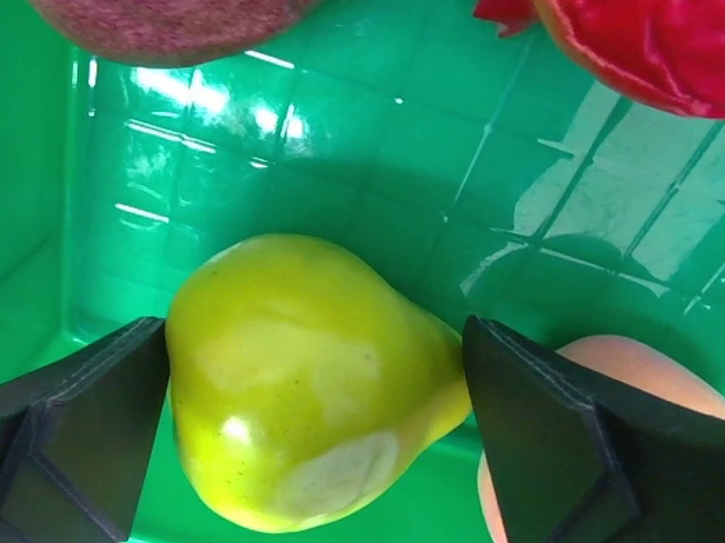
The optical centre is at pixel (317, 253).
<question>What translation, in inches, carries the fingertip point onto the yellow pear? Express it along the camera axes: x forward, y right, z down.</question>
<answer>-1.4, 0.1, 0.3</answer>
